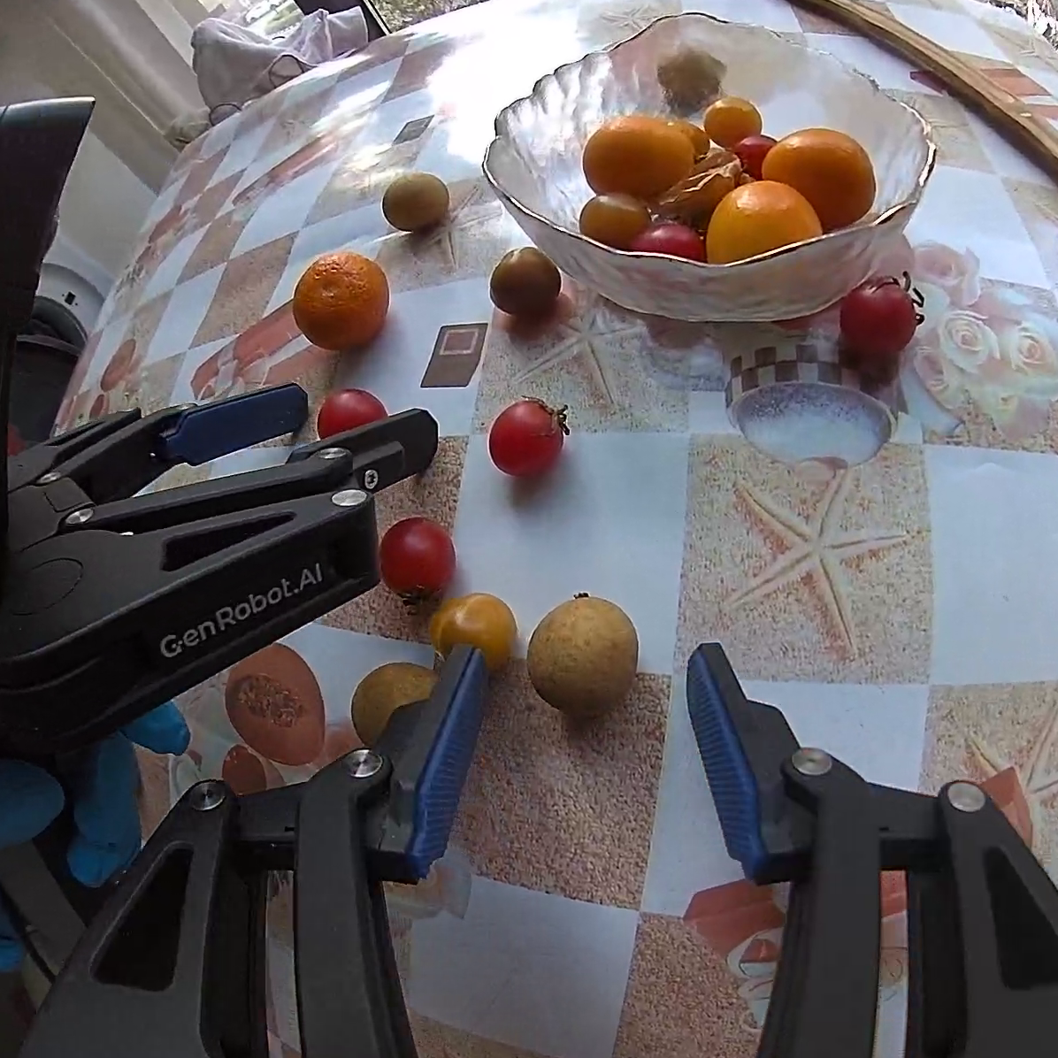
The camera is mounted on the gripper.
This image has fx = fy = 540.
The red cherry tomato at 526,435 has a width of 2 cm.
The distance between the lens and the mandarin at 340,295 is 16 cm.
